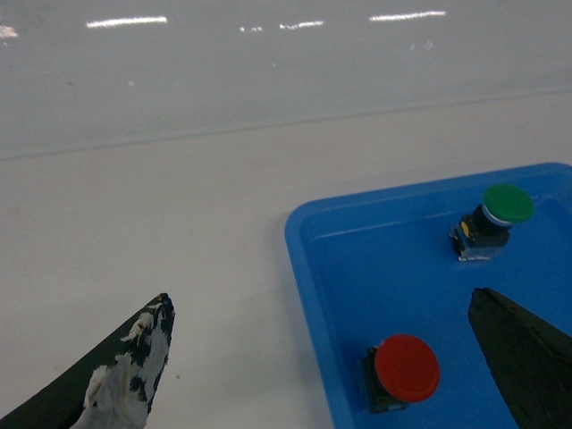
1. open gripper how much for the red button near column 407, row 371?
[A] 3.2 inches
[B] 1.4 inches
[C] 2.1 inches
B
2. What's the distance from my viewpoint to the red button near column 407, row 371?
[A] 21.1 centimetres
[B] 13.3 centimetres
A
